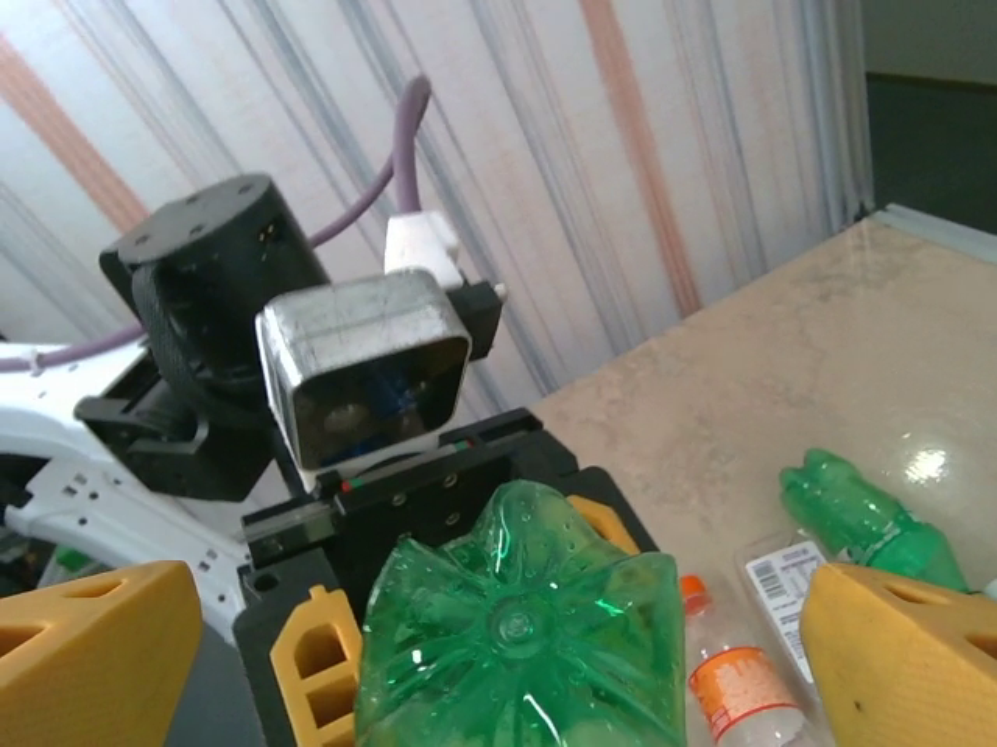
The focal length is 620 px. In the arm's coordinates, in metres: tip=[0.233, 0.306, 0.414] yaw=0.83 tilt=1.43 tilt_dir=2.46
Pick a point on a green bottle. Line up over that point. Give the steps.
Green bottle: pixel (524, 634)
Where the gripper would land: (507, 603)
Gap right in the image ≈ 0.003 m
Gap up in the image ≈ -0.006 m
Image right, in the arm's axes = (cos(yaw), sin(yaw)) = (cos(0.83), sin(0.83)) = (0.675, 0.738)
Image up, in the arm's axes = (-sin(yaw), cos(yaw)) = (-0.738, 0.675)
Move = gap right * image right + gap up * image up = 0.003 * (0.675, 0.738) + (-0.006) * (-0.738, 0.675) = (0.006, -0.002) m
Target = tip + move = (0.233, 0.306) + (0.006, -0.002) = (0.239, 0.304) m
Length of the move = sqrt(0.006^2 + (-0.002)^2) = 0.006 m
Already lined up (within 0.02 m)? 0.006 < 0.02, so yes
